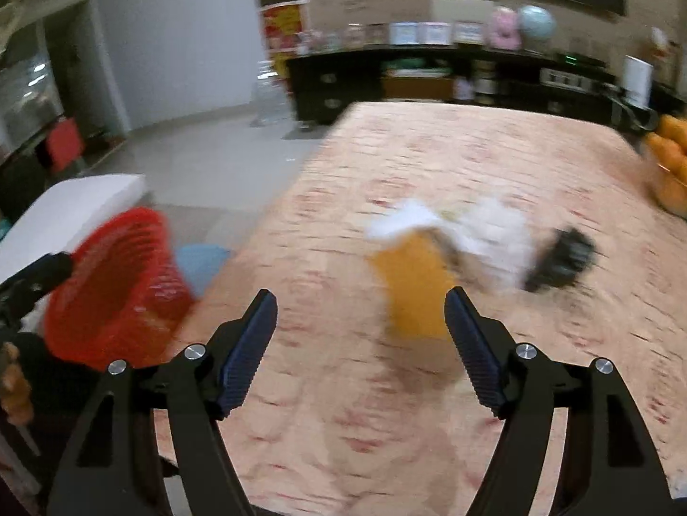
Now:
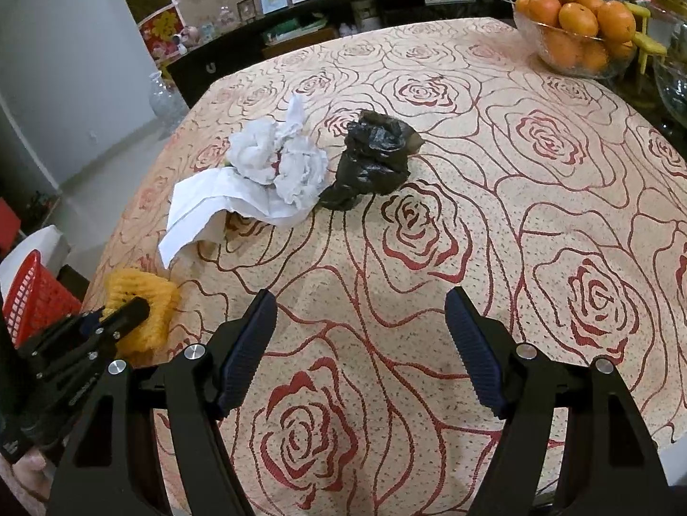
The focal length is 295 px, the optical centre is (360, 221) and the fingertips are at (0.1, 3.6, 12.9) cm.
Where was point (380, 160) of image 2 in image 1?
[573, 266]
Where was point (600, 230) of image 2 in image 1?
[670, 342]
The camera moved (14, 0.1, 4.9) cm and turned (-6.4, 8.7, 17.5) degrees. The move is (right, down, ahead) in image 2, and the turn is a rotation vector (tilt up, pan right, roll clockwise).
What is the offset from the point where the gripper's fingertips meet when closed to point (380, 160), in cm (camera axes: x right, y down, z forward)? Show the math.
Same point in image 1: (573, 266)
Lens distortion: too large to triangulate
Depth ≈ 17.9 cm
Right of the camera = (x − centre x) × depth / focal length = (380 − 360) × 17.9 / 295 = 1.2 cm
Down from the camera = (y − centre y) × depth / focal length = (160 − 221) × 17.9 / 295 = -3.7 cm
From the fingertips = (right, down, depth) − fingertips = (1.2, -3.7, 17.9) − (0.1, 3.6, 12.9) = (1.1, -7.3, 5.0) cm
Between the fingers? no
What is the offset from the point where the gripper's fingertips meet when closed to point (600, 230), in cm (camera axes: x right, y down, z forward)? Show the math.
Same point in image 1: (670, 342)
Lens distortion: too large to triangulate
Depth ≈ 14.2 cm
Right of the camera ≈ 15.4 cm
Down from the camera ≈ 0.6 cm
From the fingertips = (right, down, depth) − fingertips = (15.4, 0.6, 14.2) − (0.1, 3.6, 12.9) = (15.3, -3.0, 1.3) cm
Between the fingers? no
